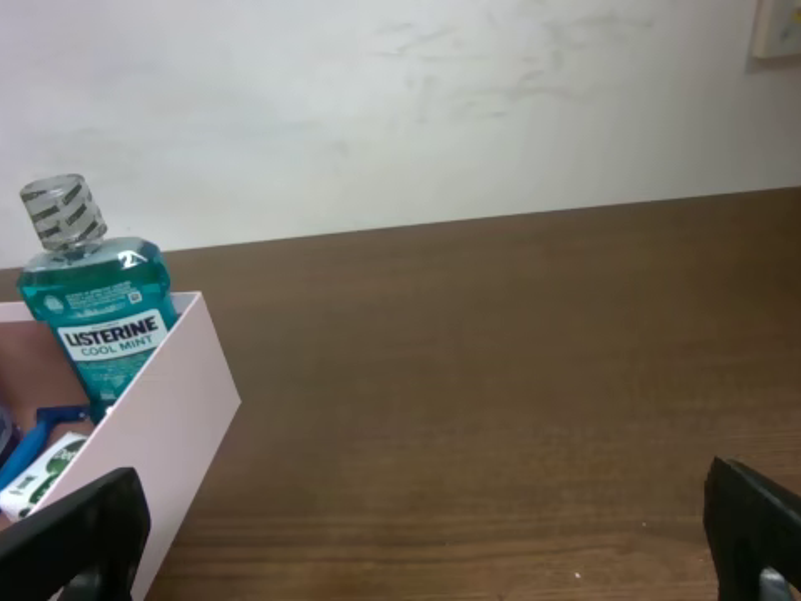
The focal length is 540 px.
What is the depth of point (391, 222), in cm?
62.8
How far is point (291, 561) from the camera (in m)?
0.276
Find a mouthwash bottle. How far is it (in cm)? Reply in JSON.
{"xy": [94, 284], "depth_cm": 29.9}
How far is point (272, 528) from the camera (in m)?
0.295
